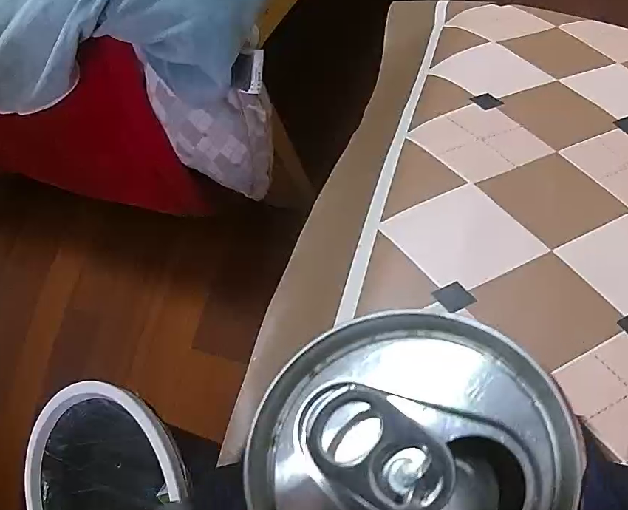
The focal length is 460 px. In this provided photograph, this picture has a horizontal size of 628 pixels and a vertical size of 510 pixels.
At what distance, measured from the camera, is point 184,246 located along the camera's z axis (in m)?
0.83

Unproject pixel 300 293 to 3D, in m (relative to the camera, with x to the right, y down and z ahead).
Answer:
(-0.007, 0.018, 0.218)

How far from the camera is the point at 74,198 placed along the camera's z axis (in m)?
1.02

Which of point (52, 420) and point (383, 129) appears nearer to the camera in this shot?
point (383, 129)

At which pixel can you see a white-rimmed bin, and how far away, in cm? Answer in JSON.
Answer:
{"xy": [105, 464], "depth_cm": 50.4}

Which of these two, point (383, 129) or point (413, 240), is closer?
point (413, 240)

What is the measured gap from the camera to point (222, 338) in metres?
0.72

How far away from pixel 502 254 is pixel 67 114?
2.043ft

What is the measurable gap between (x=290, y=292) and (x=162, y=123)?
15.81 inches

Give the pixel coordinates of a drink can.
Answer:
(415, 471)

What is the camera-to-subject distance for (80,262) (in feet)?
3.00

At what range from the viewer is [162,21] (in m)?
0.35

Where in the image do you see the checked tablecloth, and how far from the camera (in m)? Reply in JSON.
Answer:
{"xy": [567, 168], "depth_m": 0.200}

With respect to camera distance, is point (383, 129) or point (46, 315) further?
point (46, 315)

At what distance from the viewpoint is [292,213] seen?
0.79 m

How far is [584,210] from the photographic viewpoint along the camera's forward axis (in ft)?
0.62

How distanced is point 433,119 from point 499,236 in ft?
0.27

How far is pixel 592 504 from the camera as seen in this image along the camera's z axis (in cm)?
7.0

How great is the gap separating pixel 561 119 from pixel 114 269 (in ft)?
2.81

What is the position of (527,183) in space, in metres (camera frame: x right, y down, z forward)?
(0.102, -0.037, 0.203)
